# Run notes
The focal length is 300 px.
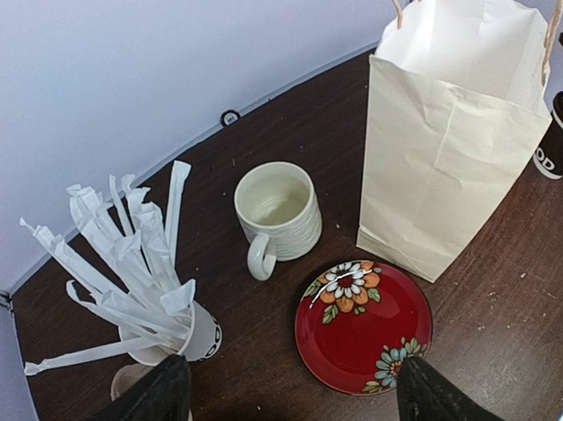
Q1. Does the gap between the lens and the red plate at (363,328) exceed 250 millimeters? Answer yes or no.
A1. yes

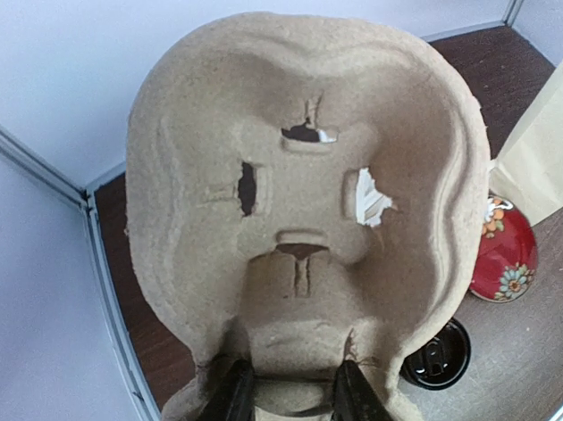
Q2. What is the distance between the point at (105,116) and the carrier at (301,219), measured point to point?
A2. 448 millimeters

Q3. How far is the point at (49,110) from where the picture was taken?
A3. 344 millimeters

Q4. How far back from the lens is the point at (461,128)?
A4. 71 millimeters

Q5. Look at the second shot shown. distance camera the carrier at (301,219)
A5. 111 millimeters

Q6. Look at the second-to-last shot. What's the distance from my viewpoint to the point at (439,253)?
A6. 268 millimeters

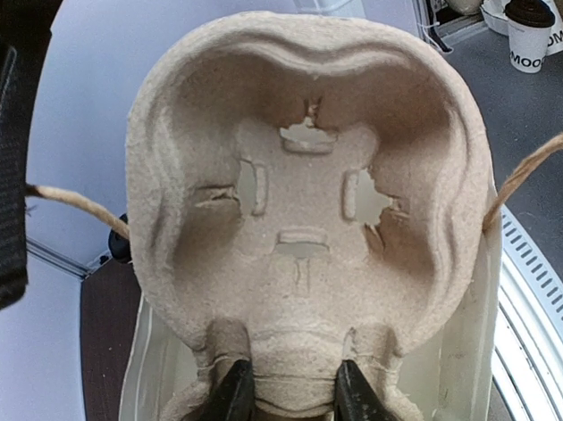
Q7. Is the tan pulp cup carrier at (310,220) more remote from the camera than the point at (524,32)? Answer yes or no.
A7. no

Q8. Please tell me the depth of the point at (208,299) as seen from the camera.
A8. 91 millimeters

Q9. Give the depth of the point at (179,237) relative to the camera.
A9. 82 millimeters

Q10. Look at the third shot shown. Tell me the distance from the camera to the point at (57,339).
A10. 519 millimeters

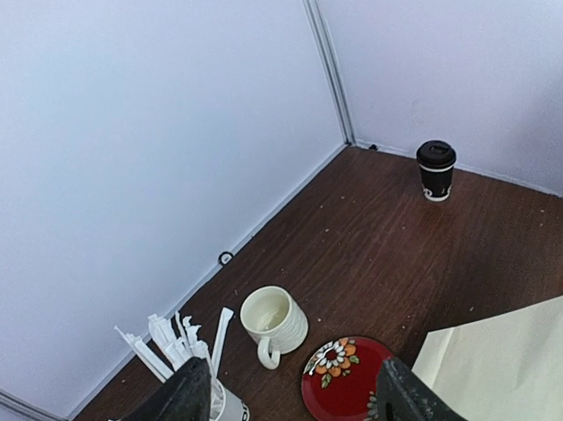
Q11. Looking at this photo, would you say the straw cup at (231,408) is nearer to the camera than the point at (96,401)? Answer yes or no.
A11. yes

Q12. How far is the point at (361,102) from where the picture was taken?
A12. 844 millimeters

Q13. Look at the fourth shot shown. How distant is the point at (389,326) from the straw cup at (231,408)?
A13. 286 millimeters

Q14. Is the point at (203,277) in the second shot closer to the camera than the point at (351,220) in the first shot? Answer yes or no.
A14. yes

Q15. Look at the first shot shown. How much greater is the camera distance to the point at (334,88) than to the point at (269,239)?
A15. 212 millimeters

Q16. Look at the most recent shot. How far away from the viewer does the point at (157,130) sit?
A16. 552 millimeters

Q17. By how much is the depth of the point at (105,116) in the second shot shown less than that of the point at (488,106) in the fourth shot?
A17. 153 millimeters

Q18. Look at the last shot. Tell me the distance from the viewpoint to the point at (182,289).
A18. 681 millimeters

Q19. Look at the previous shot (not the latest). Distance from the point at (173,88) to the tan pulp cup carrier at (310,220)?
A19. 69 millimeters

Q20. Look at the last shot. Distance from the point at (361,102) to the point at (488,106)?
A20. 380 millimeters

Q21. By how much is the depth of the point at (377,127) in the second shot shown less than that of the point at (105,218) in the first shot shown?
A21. 93 millimeters

